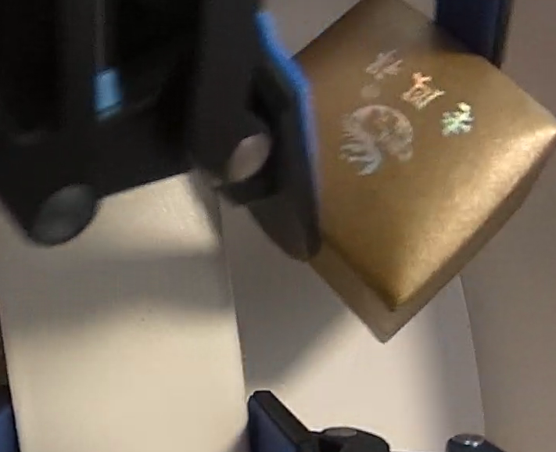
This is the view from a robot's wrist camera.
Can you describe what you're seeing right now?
I see a gold box with shiny, iridescent markings between the black and blue parts of my gripper, with pale cream and white surfaces behind it.
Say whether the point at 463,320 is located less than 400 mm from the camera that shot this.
yes
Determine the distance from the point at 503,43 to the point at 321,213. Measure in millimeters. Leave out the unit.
61
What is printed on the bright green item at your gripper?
The item isn't green; it's gold, with a shiny emblem and some characters on it.
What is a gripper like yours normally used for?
It's used for grasping, holding and moving objects.
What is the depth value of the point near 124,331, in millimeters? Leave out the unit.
122
